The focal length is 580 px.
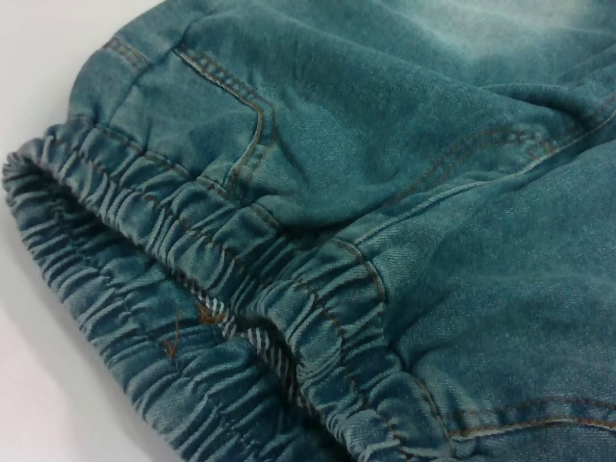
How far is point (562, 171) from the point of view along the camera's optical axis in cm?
27.8

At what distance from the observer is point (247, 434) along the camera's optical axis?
196 mm

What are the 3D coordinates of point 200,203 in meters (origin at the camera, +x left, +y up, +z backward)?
(0.040, 0.012, -0.234)

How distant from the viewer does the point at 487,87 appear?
322 millimetres

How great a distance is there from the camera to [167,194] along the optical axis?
9.25 inches

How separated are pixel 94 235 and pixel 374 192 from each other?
0.118m

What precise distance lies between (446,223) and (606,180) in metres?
0.092

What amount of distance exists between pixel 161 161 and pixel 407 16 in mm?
195

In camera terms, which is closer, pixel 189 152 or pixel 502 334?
pixel 502 334

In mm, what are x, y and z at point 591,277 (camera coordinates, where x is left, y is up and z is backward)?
(-110, -17, -226)

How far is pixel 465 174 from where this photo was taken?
282mm

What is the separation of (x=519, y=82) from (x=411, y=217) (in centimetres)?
15.3

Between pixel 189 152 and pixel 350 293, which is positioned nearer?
pixel 350 293

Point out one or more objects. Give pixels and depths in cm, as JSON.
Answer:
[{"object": "ruched waistband", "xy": [193, 319], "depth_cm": 21.6}]

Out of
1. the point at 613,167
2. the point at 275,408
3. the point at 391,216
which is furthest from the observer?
the point at 613,167

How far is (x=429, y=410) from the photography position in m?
0.192

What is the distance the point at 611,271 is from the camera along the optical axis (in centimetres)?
23.0

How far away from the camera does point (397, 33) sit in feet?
1.133
